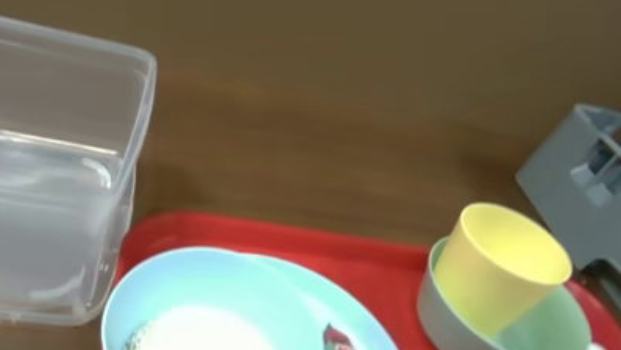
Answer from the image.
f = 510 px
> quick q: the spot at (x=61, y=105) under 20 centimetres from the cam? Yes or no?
No.
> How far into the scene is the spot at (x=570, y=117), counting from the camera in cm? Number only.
58.3
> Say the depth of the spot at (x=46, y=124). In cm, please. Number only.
39.5
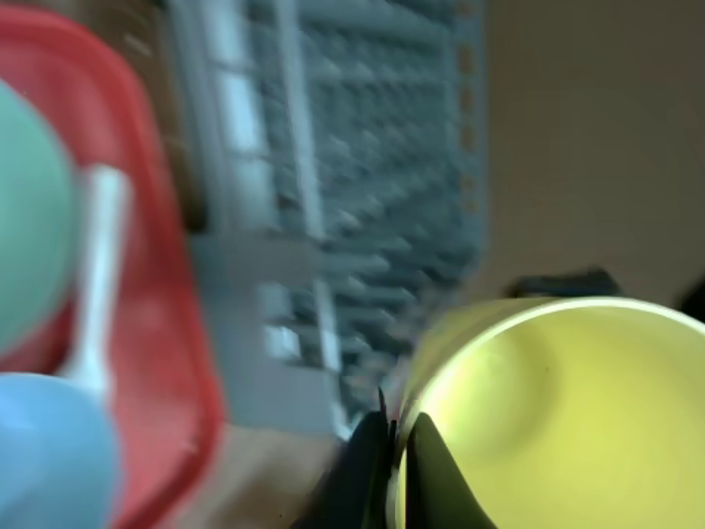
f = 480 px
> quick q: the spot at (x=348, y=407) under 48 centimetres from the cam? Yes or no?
Yes.
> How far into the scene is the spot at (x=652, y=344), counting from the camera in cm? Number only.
10.5
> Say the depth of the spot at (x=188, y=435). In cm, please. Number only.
34.8
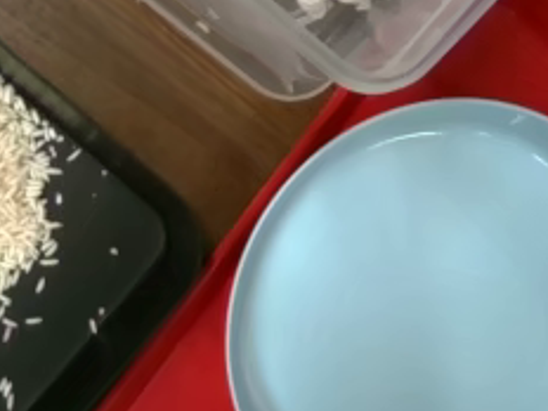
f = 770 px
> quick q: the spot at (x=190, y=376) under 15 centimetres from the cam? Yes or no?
No.
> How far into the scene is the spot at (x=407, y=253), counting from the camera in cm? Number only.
32.3
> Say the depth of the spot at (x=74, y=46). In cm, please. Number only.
29.4
